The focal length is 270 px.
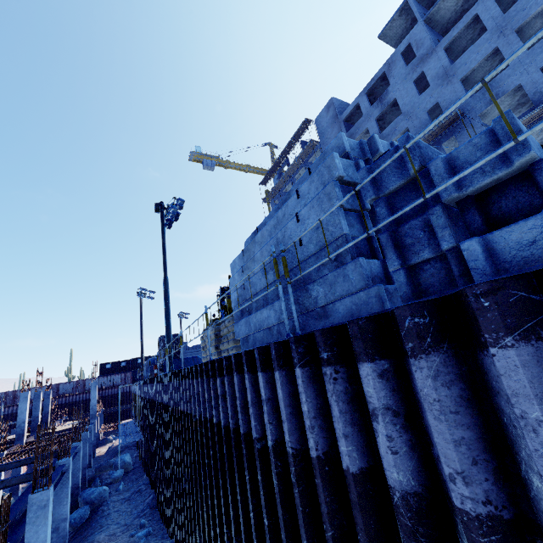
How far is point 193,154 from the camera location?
207 feet

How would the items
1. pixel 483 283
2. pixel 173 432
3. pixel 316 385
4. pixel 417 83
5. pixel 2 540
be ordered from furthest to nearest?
pixel 417 83 > pixel 173 432 > pixel 2 540 > pixel 316 385 > pixel 483 283

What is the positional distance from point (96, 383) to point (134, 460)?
38.6ft

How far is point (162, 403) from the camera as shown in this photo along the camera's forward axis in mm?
12531

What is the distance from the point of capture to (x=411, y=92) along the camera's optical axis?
27.3 m

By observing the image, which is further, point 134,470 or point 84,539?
point 134,470

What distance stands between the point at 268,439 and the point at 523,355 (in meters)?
3.20

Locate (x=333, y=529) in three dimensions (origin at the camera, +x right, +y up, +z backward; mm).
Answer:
(583, -2448, -2572)

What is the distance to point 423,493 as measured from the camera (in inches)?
74.5

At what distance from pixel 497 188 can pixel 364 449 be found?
237 centimetres

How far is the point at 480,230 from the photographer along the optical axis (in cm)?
208

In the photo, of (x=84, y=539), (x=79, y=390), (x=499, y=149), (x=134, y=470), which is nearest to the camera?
(x=499, y=149)

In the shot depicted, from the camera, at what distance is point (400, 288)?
245 centimetres

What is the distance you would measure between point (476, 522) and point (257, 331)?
4169 mm

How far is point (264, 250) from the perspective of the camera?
17.2 feet

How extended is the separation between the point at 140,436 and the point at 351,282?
85.6 feet

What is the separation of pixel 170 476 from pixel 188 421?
15.2 ft

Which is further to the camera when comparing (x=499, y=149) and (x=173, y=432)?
(x=173, y=432)

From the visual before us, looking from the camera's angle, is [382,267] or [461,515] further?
[382,267]

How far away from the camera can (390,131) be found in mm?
29391

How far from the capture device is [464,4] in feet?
84.3

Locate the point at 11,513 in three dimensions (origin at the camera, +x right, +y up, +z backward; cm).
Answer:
(-1347, -1255, -1406)

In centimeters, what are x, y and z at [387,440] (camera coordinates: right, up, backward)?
(87, -127, -204)
